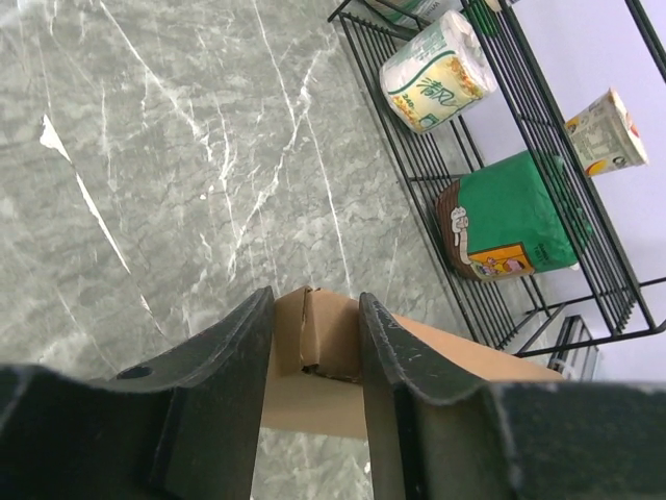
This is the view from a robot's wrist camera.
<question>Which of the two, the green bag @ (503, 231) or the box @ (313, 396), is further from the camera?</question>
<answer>green bag</answer>
